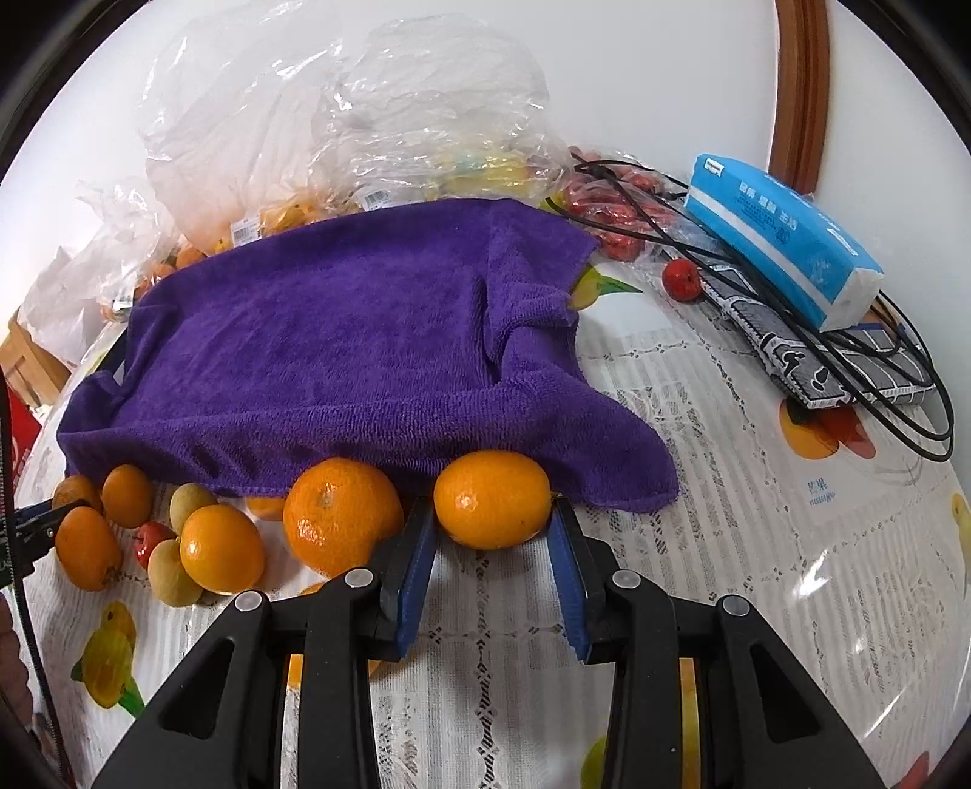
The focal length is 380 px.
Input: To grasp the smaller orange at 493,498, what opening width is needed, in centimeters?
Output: 3.6
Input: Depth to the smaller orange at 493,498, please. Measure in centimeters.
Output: 10.5
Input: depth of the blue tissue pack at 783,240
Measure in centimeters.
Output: 16.7
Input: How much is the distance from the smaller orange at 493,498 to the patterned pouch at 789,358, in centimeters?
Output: 16.1
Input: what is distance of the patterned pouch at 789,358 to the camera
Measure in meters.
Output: 0.142
